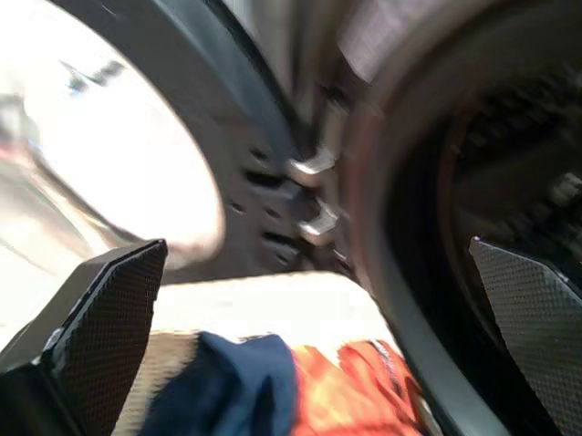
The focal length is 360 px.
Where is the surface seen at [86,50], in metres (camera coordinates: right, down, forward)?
(-0.142, -0.116, 0.244)

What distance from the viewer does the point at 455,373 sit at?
11.26 inches

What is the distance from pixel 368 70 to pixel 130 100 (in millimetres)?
176

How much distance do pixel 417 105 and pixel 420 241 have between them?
0.115m

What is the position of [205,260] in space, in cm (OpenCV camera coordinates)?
(-8.5, 4.2, 35.8)

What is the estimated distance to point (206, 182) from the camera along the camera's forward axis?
289 millimetres

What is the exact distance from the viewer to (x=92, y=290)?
7.4cm

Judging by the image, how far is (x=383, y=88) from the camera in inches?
7.14

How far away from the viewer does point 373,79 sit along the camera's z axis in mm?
184

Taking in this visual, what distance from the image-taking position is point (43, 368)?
59 mm

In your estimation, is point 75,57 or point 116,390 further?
point 75,57

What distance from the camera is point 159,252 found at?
0.331 ft

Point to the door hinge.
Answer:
[315,190]

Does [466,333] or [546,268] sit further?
[466,333]

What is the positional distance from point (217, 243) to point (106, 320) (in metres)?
0.261

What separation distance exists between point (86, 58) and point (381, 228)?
0.241 meters

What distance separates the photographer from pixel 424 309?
0.295 m
